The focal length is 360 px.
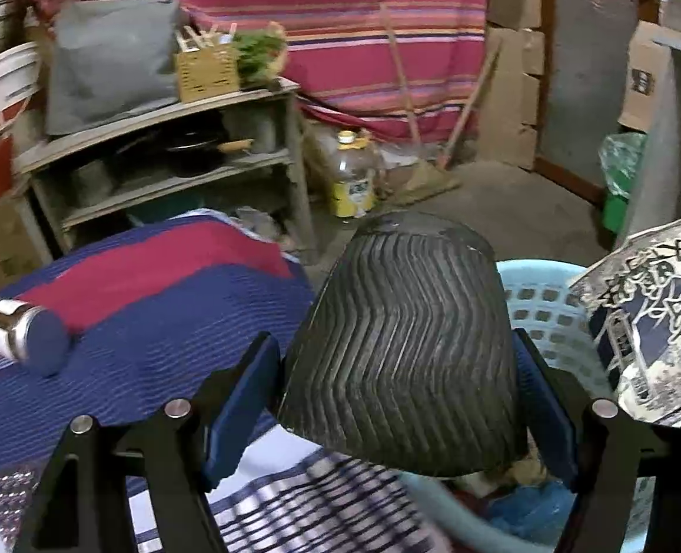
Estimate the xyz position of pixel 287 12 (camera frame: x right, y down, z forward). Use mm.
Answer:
(-215, -889, 997)

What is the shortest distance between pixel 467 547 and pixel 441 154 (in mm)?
1586

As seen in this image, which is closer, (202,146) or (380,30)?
(202,146)

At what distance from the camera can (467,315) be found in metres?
0.096

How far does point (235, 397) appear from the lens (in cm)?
8.2

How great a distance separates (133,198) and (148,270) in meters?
0.688

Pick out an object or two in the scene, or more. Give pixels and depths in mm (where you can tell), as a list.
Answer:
- black ribbed cup [408, 340]: 94 mm
- can [25, 334]
- blue-and-red striped cloth [125, 281]: 315 mm

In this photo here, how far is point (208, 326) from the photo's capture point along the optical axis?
268 millimetres

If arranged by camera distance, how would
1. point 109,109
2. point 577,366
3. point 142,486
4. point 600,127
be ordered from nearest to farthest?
point 142,486
point 577,366
point 109,109
point 600,127

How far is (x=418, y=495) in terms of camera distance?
153 mm

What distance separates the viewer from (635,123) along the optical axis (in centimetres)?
89.6

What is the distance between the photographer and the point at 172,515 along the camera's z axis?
48 mm

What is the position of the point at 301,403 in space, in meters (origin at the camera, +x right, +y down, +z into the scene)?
(-0.011, 0.034, 0.093)

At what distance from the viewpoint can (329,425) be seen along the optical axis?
8.8cm

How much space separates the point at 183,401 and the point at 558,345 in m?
0.341

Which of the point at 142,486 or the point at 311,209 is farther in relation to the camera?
the point at 311,209

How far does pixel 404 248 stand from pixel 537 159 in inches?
68.69

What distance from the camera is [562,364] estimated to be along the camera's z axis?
0.312 meters
